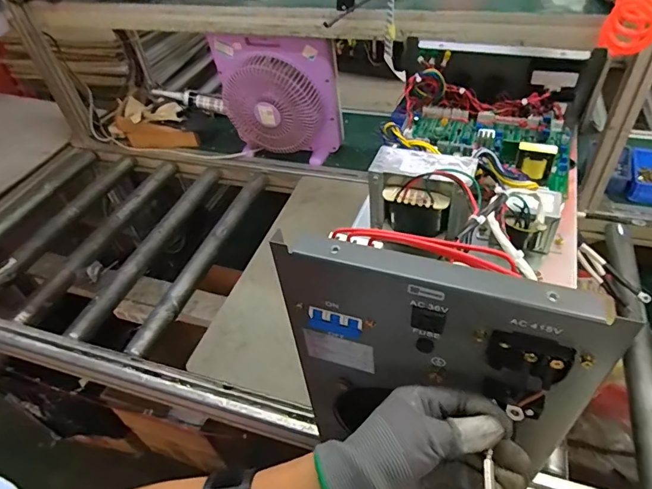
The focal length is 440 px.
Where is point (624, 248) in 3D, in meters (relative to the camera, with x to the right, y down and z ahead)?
(0.676, 0.009, 0.976)

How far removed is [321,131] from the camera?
1.177 metres

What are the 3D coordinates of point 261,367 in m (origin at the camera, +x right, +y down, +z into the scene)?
(-0.115, 0.220, 0.792)

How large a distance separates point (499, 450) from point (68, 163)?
146.8 centimetres

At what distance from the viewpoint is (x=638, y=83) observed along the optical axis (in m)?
0.795

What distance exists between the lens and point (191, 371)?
2.627ft

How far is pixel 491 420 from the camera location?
31.9 centimetres

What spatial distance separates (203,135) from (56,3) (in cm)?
46.1

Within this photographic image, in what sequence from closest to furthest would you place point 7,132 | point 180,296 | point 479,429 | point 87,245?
point 479,429, point 180,296, point 87,245, point 7,132

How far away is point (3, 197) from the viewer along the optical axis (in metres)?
1.282

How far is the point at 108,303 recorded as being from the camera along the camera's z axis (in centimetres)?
98.2

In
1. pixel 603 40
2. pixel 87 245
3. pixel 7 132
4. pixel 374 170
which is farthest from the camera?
pixel 7 132

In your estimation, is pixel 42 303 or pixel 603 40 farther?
pixel 42 303

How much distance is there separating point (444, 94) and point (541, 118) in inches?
6.02

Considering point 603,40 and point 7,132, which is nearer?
point 603,40

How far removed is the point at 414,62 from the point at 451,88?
7.3 centimetres

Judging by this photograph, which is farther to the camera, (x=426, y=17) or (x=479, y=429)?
(x=426, y=17)

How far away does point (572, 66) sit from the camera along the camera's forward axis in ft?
2.001

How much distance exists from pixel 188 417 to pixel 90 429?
1.294 feet

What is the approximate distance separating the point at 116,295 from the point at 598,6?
1167 mm

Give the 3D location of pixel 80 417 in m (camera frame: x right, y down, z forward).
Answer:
(-0.696, 0.493, 1.272)

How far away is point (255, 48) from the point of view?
105.6cm

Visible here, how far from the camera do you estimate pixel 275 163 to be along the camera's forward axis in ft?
4.166
